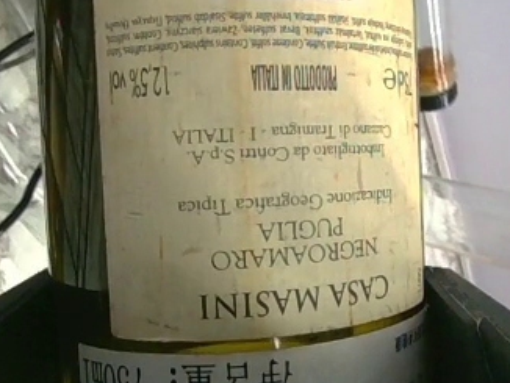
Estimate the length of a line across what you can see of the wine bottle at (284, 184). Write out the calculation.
Physical size ≈ 6.4 cm
Edge pixels: (47, 193), (417, 179)
Size in pixels = sqrt((417 - 47)^2 + (193 - 179)^2) = 370 px
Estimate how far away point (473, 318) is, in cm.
10.9
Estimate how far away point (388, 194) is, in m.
0.114
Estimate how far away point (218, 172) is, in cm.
10.2
